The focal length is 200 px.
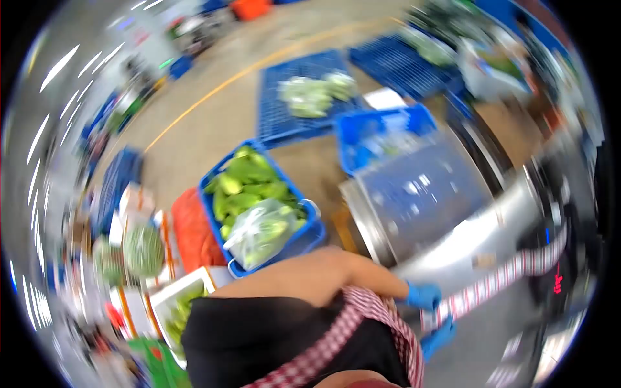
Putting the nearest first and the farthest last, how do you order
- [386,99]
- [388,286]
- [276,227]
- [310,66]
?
[388,286]
[276,227]
[386,99]
[310,66]

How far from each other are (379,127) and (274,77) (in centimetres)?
129.6

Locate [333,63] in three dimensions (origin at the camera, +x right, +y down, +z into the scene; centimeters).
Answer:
(27.7, -133.6, 173.6)

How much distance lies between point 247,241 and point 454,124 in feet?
5.00

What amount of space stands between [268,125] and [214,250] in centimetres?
116.9

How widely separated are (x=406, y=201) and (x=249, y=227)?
2.104 feet

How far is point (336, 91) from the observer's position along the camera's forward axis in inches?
59.55

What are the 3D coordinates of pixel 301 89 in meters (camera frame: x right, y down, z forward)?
(-0.045, -0.870, 1.537)

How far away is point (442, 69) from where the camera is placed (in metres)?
1.32

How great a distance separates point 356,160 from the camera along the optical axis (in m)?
1.46

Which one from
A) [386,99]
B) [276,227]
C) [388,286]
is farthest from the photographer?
[386,99]

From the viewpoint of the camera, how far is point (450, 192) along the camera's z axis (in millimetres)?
719

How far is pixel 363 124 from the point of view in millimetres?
1440

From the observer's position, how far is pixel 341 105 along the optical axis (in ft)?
5.13

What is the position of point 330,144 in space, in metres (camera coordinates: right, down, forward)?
(0.194, -0.385, 1.576)

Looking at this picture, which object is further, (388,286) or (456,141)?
(456,141)

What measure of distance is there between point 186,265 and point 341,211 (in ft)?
4.08

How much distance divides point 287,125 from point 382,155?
82.3 cm

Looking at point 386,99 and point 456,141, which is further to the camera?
point 386,99

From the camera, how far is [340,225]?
4.699 ft

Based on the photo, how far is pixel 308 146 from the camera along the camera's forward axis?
5.358 ft

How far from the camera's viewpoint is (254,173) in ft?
3.32
